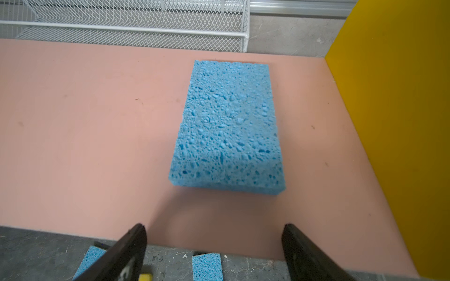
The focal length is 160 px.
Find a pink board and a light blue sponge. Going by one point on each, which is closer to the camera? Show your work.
Pink board: pixel (92, 101), depth ≈ 15.7 cm
Light blue sponge: pixel (207, 264), depth ≈ 41.2 cm
Comparison: 15.7 < 41.2
Closer: pink board
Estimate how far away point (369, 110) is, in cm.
12.8
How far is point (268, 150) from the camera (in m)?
0.111
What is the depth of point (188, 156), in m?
0.109
